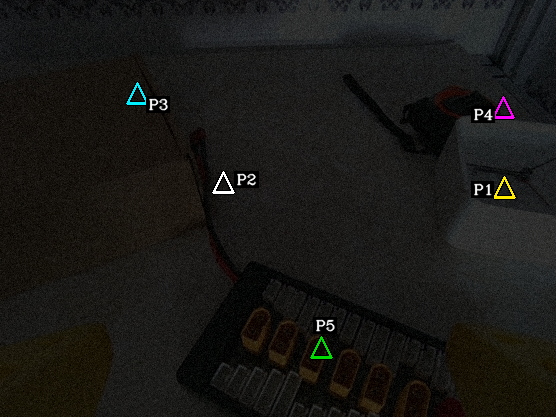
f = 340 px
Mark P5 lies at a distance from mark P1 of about 0.15 metres.
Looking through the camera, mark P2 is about 0.25 metres away.
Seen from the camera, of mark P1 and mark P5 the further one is mark P1.
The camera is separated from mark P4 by 0.31 metres.
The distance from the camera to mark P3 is 0.24 metres.
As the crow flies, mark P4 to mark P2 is 0.27 metres.
